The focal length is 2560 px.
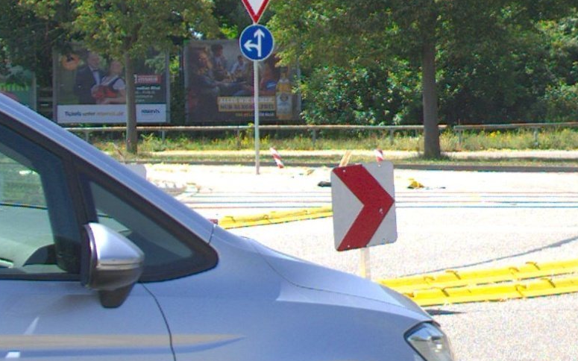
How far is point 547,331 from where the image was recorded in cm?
1439

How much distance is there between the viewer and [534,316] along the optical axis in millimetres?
15160

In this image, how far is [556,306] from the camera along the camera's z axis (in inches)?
621

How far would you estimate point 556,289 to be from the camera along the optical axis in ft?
53.5

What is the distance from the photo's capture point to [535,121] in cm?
7151
